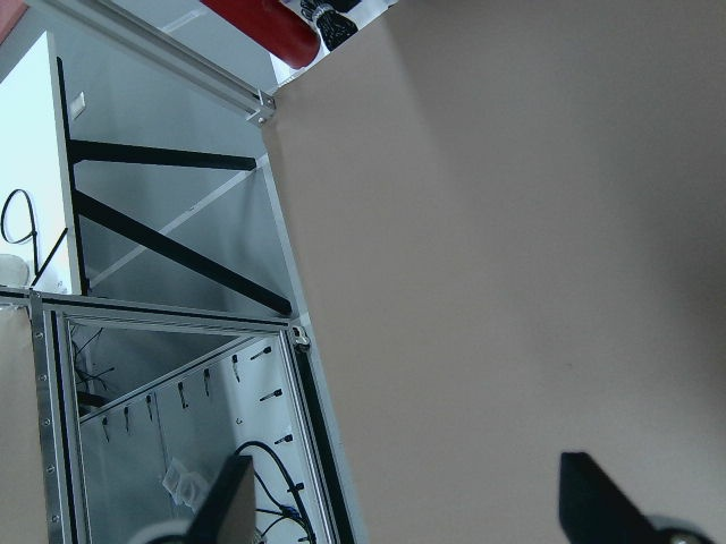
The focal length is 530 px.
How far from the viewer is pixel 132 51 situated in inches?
22.90

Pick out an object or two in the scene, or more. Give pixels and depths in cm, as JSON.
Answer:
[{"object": "table", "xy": [511, 227], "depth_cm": 52.0}]

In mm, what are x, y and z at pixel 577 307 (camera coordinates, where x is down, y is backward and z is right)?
(29, -467, 190)

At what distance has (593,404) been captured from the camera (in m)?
0.44

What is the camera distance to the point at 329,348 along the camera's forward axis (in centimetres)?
60.8

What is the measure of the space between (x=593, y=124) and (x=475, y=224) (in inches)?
5.67

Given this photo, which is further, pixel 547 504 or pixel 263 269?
pixel 263 269

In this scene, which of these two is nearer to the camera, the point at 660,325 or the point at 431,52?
the point at 660,325

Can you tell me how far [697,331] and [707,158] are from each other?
0.477 feet

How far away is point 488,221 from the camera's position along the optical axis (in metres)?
0.54

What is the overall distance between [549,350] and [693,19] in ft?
1.06

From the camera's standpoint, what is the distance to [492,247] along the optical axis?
1.726ft

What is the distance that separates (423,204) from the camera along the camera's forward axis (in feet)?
1.92

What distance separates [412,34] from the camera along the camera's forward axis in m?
0.66

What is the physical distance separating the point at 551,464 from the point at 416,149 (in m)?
0.36

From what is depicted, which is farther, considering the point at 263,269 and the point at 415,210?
the point at 263,269

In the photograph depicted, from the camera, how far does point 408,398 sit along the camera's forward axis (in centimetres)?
53.9

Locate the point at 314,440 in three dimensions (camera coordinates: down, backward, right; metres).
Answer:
(0.463, -1.476, -0.136)
